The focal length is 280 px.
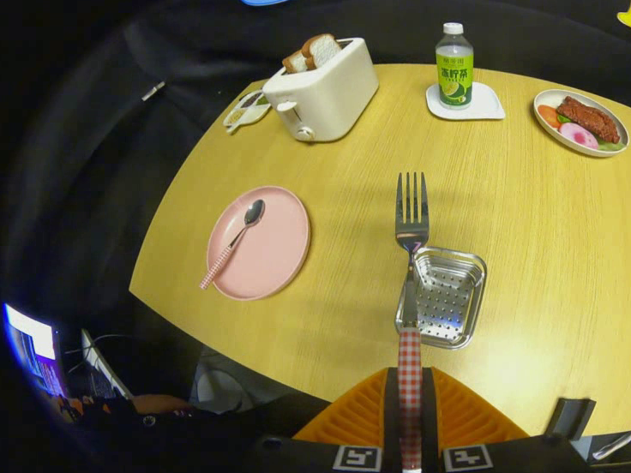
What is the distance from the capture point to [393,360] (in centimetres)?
30.8

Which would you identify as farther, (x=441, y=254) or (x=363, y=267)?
(x=363, y=267)

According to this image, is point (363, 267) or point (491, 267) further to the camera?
point (363, 267)

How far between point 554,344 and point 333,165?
464 mm

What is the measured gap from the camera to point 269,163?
1.839ft

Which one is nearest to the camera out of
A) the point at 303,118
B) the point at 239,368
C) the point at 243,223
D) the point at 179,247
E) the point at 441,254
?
the point at 441,254

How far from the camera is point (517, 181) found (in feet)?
1.069

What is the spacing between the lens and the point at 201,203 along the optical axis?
0.610 metres

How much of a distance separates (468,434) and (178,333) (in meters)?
1.502

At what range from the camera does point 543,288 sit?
0.256 meters

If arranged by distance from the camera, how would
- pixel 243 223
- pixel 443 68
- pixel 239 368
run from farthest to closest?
pixel 239 368, pixel 243 223, pixel 443 68

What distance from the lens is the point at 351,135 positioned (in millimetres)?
502

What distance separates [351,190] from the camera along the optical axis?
44.1 centimetres

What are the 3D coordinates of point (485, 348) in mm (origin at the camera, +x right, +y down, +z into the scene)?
(193, 153, 262)

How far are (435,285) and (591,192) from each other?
30.3 centimetres

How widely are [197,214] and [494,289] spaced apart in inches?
23.36

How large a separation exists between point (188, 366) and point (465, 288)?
61.55 inches

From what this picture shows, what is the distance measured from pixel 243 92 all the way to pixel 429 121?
2.412ft

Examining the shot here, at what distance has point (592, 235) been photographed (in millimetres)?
244

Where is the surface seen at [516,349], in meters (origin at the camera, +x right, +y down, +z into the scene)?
(0.229, 0.155, 0.243)

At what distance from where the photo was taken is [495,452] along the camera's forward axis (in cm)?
4.3

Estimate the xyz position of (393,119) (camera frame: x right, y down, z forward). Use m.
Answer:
(0.128, -0.259, 0.481)

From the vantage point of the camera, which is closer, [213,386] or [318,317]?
[318,317]
